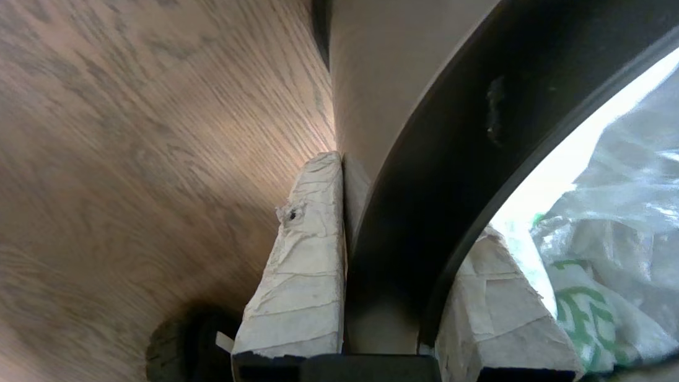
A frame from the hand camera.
depth from camera for the spot at (127,2)
Roughly is fine. -> ~36 cm
Estimate depth: the spot at (5,348). Roughly is fine. -> ~60 cm
So how far away from us is the spot at (148,71) in this picture? Roughly is fine. -> ~40 cm
Quick one: depth of the spot at (280,173)? Roughly is fine. -> ~47 cm
Depth reading at the spot at (43,86)? Roughly is fine. -> ~40 cm
The spot at (166,61) is how far from the camera? Roughly is fine. -> ~39 cm
